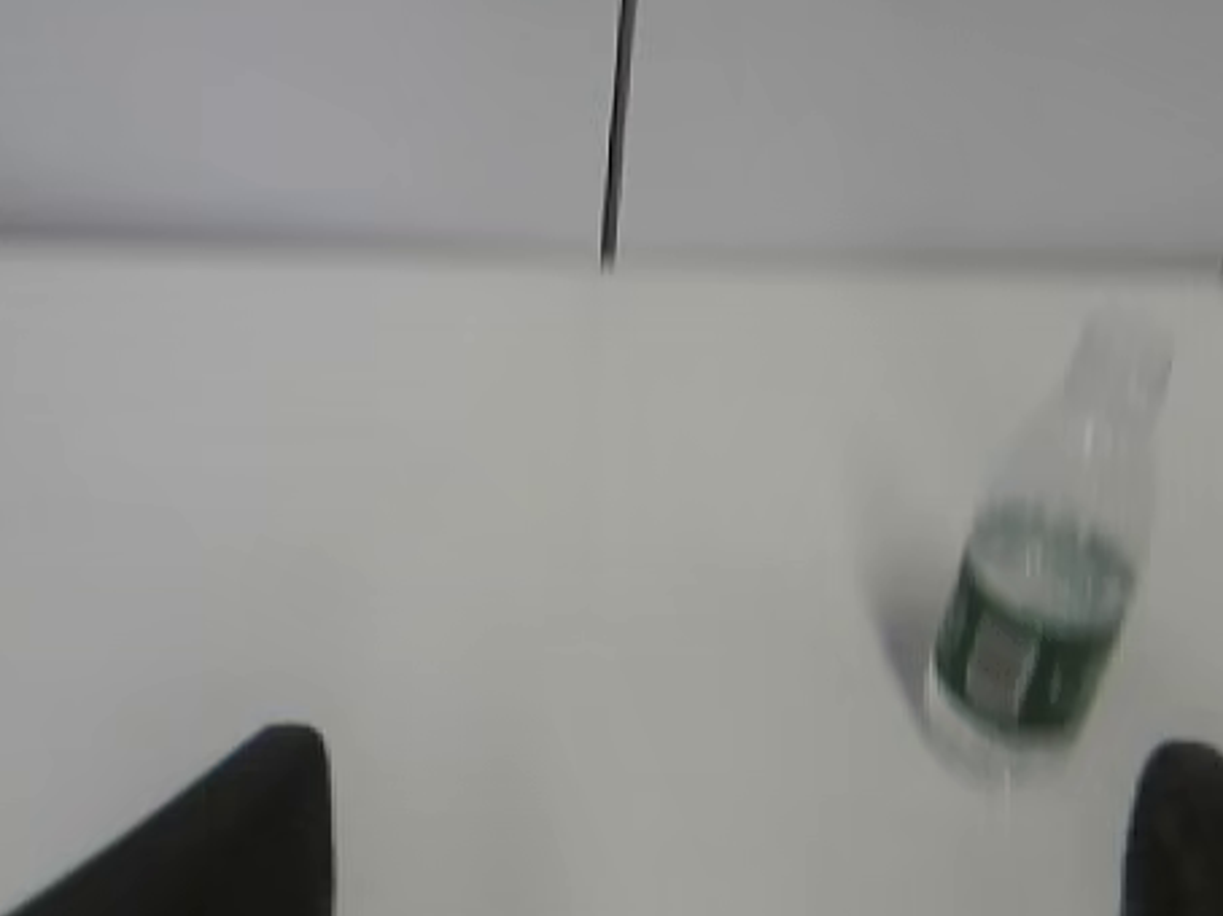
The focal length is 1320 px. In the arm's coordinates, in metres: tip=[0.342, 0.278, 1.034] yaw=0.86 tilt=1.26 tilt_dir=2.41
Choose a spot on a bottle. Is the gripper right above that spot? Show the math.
Bottle: pixel (1043, 575)
Spot straight below the gripper: below the image
Gap right in the image ~ 0.116 m
Gap up in the image ~ 0.230 m
Image right, in the arm's axes = (cos(yaw), sin(yaw)) = (cos(0.86), sin(0.86)) = (0.652, 0.758)
Image up, in the arm's axes = (-sin(yaw), cos(yaw)) = (-0.758, 0.652)
Move = gap right * image right + gap up * image up = 0.116 * (0.652, 0.758) + 0.230 * (-0.758, 0.652) = (-0.099, 0.238) m
Goal = tip + move = (0.342, 0.278) + (-0.099, 0.238) = (0.243, 0.516) m
Length of the move = sqrt((-0.099)**2 + 0.238**2) = 0.258 m
Lined up (within 0.02 m)? 0.258 >= 0.02, so no
